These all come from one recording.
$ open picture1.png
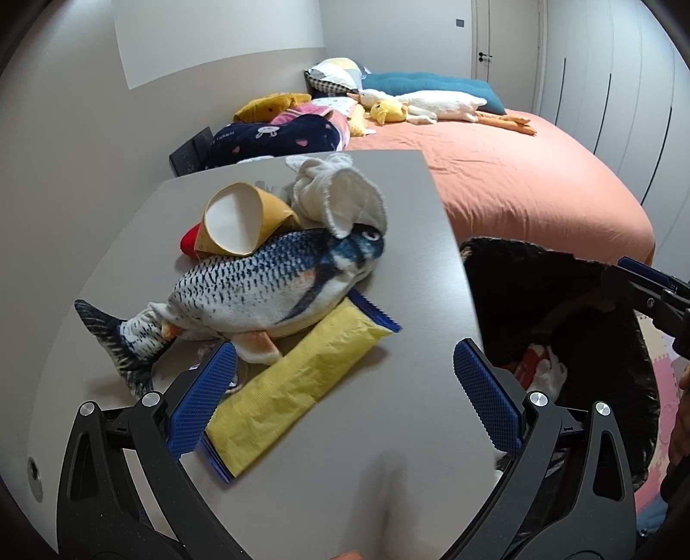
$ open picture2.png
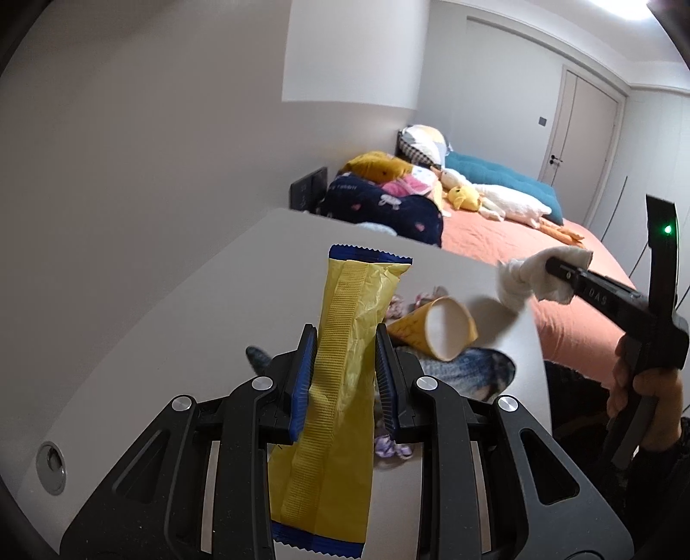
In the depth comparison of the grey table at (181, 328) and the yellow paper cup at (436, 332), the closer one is the yellow paper cup.
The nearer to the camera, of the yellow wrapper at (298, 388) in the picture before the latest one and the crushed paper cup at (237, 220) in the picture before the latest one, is the yellow wrapper.
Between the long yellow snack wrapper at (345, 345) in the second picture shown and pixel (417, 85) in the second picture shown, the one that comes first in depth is the long yellow snack wrapper at (345, 345) in the second picture shown.
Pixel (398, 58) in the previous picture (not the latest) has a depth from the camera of 199.1 cm.
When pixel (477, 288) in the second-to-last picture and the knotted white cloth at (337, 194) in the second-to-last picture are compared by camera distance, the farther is pixel (477, 288) in the second-to-last picture.
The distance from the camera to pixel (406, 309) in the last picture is 32.5 cm.
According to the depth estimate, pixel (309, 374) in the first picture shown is 14.3 cm from the camera.
